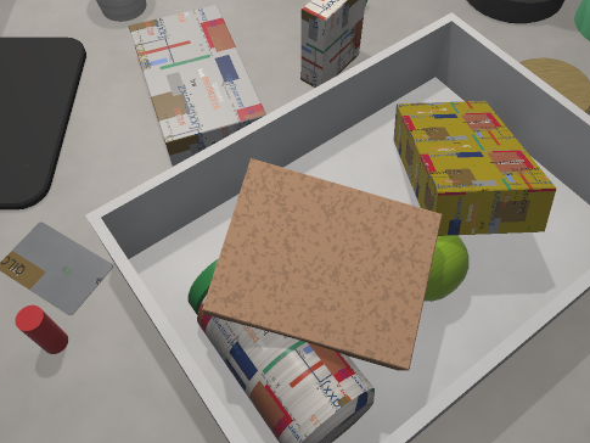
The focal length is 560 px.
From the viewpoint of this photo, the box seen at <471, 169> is 41.9 centimetres away.
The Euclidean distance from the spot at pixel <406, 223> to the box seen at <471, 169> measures 7.7 centimetres.
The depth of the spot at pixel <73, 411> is 41.9 centimetres.
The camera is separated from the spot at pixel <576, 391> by 42.7 centimetres.
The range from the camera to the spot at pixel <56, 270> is 47.8 centimetres.
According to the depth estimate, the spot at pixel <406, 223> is 38.2 centimetres from the camera.
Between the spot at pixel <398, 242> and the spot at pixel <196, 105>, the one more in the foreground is the spot at pixel <398, 242>.
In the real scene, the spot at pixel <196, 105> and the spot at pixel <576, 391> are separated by 39.5 centimetres, point to point.
